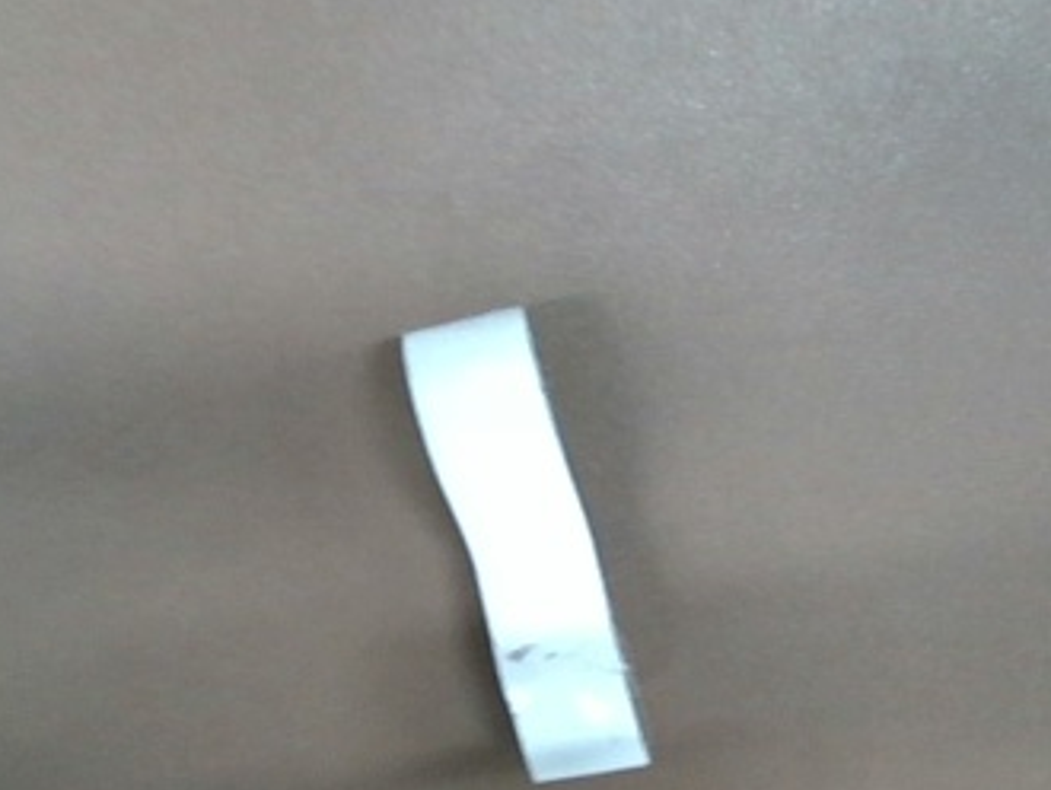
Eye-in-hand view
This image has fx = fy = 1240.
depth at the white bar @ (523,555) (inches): 7.2
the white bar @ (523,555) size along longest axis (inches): 2.8
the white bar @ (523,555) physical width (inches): 0.7
